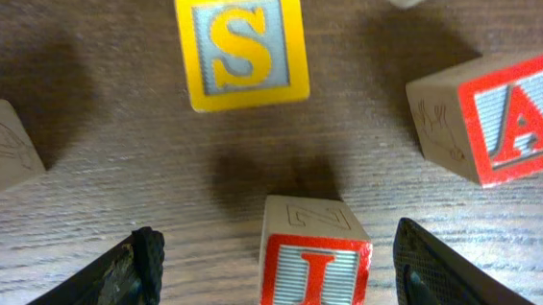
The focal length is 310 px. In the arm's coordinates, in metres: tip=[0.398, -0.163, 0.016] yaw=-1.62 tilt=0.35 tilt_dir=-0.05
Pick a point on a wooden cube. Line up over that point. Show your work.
Wooden cube: pixel (315, 244)
Where the gripper would land: (265, 242)
Offset right in the image ≈ 0.015 m
Offset up in the image ≈ 0.004 m
Image right, in the arm's axes = (cos(yaw), sin(yaw)) = (cos(-1.62), sin(-1.62)) = (-0.049, -0.999)
Image up, in the arm's axes = (-sin(yaw), cos(yaw)) = (0.999, -0.049)
Move = offset right · image right + offset up · image up = 0.015 · (-0.049, -0.999) + 0.004 · (0.999, -0.049) = (0.003, -0.015) m
New position = tip + move = (0.398, -0.163) + (0.003, -0.015) = (0.401, -0.178) m
Distance to move = √(0.003² + (-0.015)²) = 0.015 m
Lined up before moving (within 0.02 m)? 0.015 < 0.02, so yes
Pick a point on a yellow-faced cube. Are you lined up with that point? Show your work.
Yellow-faced cube: pixel (240, 23)
Where the gripper would land: (265, 242)
Offset right in the image ≈ -0.006 m
Offset up in the image ≈ 0.063 m
Image right, in the arm's axes = (cos(yaw), sin(yaw)) = (cos(-1.62), sin(-1.62)) = (-0.049, -0.999)
Image up, in the arm's axes = (-sin(yaw), cos(yaw)) = (0.999, -0.049)
Move = offset right · image right + offset up · image up = -0.006 · (-0.049, -0.999) + 0.063 · (0.999, -0.049) = (0.063, 0.003) m
New position = tip + move = (0.398, -0.163) + (0.063, 0.003) = (0.461, -0.160) m
Distance to move = √(0.063² + 0.003²) = 0.063 m
Lined up (within 0.02 m)? 0.063 ≥ 0.02, so no
